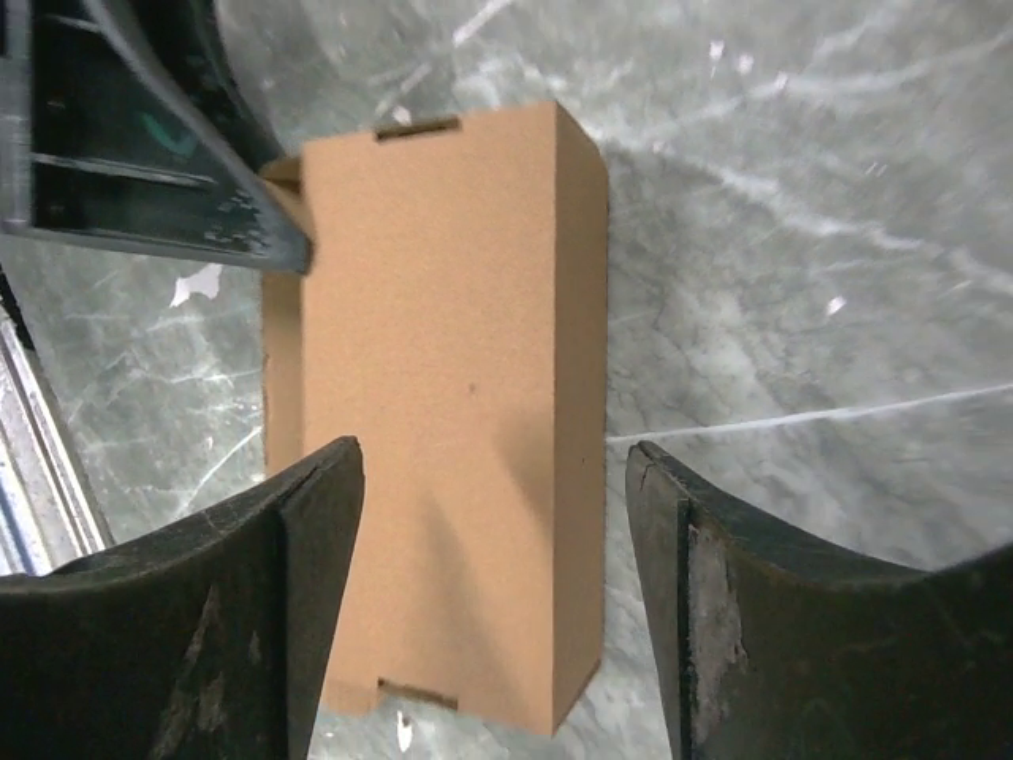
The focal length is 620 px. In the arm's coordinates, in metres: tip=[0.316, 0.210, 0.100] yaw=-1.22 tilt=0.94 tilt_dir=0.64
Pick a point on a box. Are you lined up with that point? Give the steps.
Box: at (440, 336)
Spot straight below the gripper: (541, 436)
Offset right in the picture ≈ -0.031 m
Offset up in the picture ≈ 0.028 m
Picture right, in the arm's axes = (cos(yaw), sin(yaw)) = (cos(-1.22), sin(-1.22)) = (0.344, -0.939)
Picture up, in the arm's axes = (-sin(yaw), cos(yaw)) = (0.939, 0.344)
Move = offset right × picture right + offset up × picture up = -0.031 × (0.344, -0.939) + 0.028 × (0.939, 0.344) = (0.016, 0.039) m
New position = tip + move = (0.316, 0.210) + (0.016, 0.039) = (0.332, 0.249) m
Length of the move = √(0.016² + 0.039²) = 0.042 m
Lined up (within 0.02 m)? 0.042 ≥ 0.02, so no
